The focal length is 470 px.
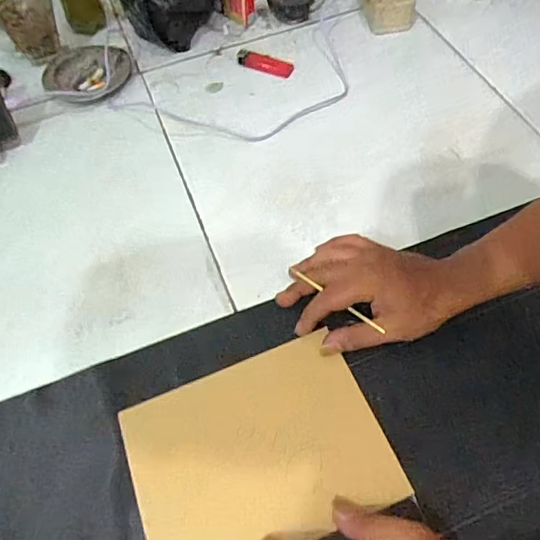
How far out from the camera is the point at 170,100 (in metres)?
0.583

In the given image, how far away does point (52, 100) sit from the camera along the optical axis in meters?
0.590

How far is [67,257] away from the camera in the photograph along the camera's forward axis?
493mm

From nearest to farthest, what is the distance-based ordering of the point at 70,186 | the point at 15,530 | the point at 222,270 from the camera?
1. the point at 15,530
2. the point at 222,270
3. the point at 70,186

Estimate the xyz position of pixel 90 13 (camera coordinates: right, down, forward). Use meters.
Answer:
(-0.263, -0.374, 0.695)

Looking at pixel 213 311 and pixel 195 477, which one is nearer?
pixel 195 477

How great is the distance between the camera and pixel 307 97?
59.3 centimetres

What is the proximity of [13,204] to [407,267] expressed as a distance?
1.429ft

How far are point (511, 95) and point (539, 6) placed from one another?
19.8 cm

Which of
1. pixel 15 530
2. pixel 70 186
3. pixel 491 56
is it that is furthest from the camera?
pixel 491 56

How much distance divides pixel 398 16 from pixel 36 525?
28.48 inches

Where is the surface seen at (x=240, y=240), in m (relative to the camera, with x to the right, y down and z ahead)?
(-0.031, -0.031, 0.495)

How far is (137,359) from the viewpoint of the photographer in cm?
43.3

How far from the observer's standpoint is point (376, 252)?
17.03 inches

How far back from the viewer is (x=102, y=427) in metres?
0.410

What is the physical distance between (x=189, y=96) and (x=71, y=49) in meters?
0.207

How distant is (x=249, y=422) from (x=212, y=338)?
0.089m

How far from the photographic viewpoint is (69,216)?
522 mm

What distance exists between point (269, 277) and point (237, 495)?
0.644ft

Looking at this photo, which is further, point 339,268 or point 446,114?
point 446,114

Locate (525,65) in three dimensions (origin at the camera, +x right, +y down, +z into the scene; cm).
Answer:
(33.2, -26.5, 61.9)

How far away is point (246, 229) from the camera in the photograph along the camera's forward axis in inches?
19.74

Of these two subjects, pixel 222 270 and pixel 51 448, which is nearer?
pixel 51 448
